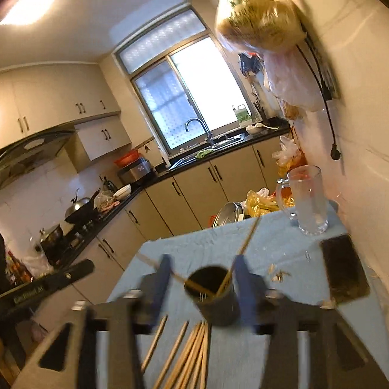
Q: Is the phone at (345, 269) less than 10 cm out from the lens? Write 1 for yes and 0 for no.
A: 0
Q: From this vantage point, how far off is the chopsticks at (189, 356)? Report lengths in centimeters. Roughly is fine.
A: roughly 23 cm
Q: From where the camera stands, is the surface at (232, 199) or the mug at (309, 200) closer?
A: the mug at (309, 200)
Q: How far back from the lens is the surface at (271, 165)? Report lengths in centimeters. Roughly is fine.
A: roughly 135 cm
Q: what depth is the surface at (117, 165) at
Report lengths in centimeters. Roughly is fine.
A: roughly 204 cm
